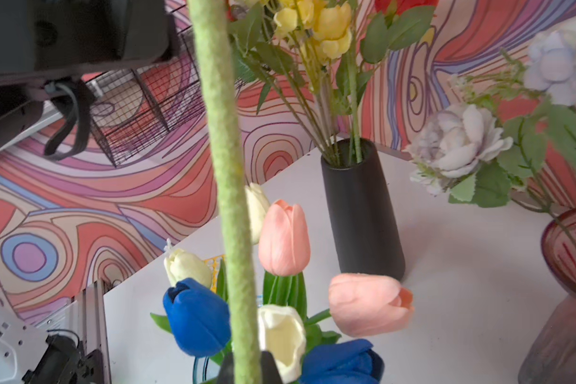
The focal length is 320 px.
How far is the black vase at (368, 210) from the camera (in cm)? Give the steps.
True span ≈ 8.4 cm
Opposite edges: (330, 219), (392, 206)
Span in the image = √((392 - 330)² + (219 - 206)²) = 63 px
Distance = focal length × true span / span in the image = 320 × 8.4 / 63 = 42.7 cm
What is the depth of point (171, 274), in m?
0.246
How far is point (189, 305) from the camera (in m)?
0.169
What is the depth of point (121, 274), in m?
0.809
